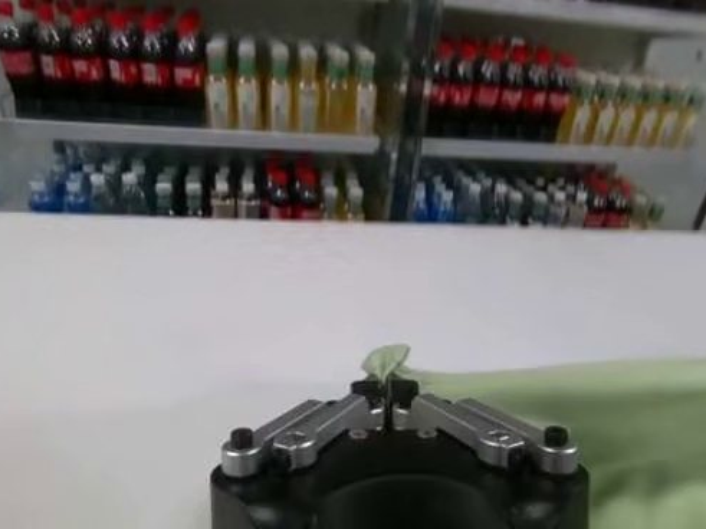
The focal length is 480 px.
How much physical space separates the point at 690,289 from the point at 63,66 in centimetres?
127.3

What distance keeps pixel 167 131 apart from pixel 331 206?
45.7 cm

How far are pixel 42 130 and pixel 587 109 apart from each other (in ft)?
4.659

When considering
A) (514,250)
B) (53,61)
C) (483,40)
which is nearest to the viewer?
(514,250)

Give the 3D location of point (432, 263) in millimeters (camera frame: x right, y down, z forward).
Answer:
(86, 0, 515)

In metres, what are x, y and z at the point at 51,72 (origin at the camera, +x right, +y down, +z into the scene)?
(-0.692, -0.439, 1.086)

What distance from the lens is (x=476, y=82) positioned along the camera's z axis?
127.5 centimetres

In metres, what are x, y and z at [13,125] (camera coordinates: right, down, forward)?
(-0.794, -0.324, 1.106)

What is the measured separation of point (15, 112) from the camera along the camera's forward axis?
1115 millimetres

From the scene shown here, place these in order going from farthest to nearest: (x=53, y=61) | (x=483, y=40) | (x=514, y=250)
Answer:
(x=483, y=40) → (x=53, y=61) → (x=514, y=250)

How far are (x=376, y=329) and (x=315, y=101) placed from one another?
0.944 m

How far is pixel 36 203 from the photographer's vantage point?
3.875 feet

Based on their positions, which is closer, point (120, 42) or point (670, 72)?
point (120, 42)

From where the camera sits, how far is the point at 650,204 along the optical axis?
1.510 meters

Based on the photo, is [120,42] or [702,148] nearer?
[120,42]

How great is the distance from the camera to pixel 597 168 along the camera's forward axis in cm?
158.3

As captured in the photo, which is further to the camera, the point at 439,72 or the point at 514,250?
the point at 439,72

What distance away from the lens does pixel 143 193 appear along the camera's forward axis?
122.9 cm

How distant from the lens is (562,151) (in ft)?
4.420

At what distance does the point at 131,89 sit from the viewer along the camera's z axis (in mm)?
1133

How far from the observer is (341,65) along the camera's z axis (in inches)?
47.46

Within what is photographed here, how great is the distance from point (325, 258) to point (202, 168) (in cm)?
100.1

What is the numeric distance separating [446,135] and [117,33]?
0.845 m
